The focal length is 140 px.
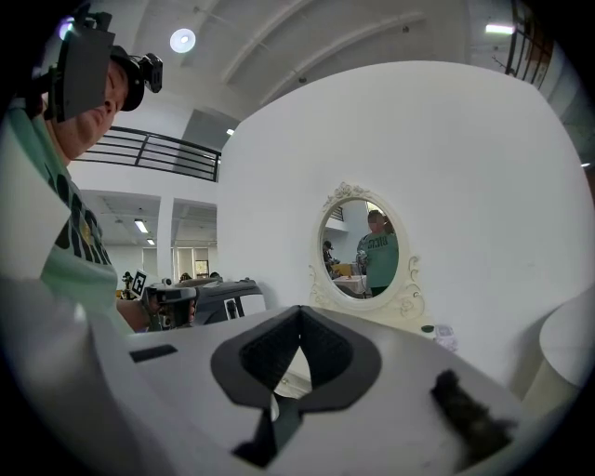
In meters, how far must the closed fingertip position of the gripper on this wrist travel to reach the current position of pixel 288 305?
1.065

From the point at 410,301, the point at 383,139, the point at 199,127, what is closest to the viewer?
the point at 410,301

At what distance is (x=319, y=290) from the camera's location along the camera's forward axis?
861mm

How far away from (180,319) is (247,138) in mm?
2252

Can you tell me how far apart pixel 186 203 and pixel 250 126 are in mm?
1686

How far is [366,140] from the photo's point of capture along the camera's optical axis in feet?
2.212

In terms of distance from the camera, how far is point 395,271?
0.600m

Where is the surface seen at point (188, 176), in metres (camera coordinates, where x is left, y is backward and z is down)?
(2.001, -1.989, -1.139)

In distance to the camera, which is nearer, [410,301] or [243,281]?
[410,301]

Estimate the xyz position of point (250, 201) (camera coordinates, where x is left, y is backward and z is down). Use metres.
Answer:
(0.554, -1.487, -0.430)

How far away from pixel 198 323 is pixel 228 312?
196 mm

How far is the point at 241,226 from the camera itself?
63.74 inches

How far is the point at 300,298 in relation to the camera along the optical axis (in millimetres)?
971

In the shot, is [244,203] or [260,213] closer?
[260,213]

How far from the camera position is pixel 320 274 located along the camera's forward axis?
0.859 metres

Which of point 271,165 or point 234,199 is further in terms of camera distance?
point 234,199

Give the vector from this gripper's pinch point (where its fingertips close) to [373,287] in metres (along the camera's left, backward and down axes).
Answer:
(-0.398, -0.573, 0.204)

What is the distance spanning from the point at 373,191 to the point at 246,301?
104.4 cm

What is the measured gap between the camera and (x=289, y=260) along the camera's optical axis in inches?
41.40

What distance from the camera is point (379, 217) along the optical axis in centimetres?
66.1

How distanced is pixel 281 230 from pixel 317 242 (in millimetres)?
372

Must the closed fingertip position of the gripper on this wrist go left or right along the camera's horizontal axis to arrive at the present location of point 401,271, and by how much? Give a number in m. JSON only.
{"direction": "right", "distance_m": 0.481}

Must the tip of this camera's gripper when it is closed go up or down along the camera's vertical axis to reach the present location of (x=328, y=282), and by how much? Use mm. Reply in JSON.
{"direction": "down", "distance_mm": 210}

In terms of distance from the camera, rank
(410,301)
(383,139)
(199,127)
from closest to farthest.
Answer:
(410,301) → (383,139) → (199,127)

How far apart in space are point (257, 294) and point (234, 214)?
3.976 feet

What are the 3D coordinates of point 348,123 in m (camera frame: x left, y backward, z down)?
(-0.318, -0.744, -0.773)

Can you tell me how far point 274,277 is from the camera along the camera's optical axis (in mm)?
1171
